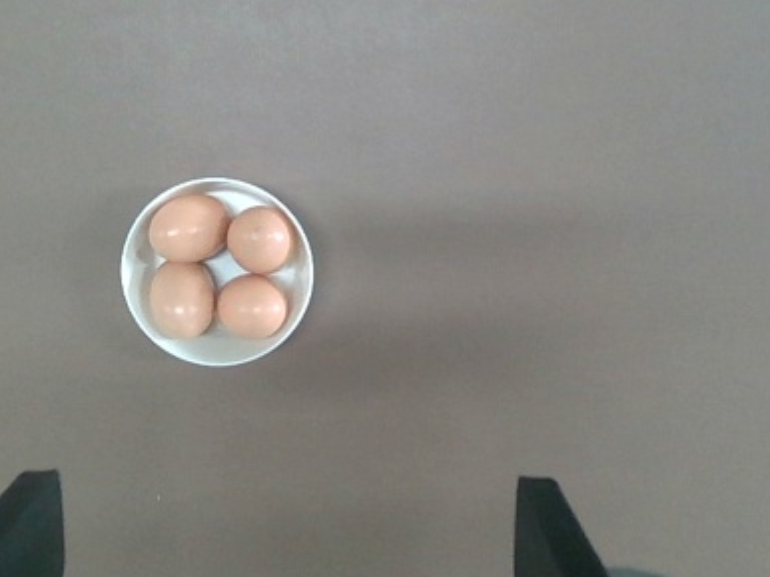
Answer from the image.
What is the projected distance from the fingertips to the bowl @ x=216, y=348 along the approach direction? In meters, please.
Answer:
I'd say 0.326m.
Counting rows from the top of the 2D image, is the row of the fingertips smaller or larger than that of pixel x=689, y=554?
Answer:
The row number is smaller for the fingertips.
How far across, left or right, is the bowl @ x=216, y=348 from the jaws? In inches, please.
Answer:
Roughly 2.8in to the left for the bowl @ x=216, y=348.
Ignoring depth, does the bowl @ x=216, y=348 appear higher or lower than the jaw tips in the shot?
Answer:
The bowl @ x=216, y=348 is higher in the shot.
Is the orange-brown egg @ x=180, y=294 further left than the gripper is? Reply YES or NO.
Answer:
YES
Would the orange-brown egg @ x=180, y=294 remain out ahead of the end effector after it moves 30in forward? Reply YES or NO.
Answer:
NO
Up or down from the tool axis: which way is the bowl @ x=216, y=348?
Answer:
In the gripper frame, the vertical direction toward the bowl @ x=216, y=348 is down.
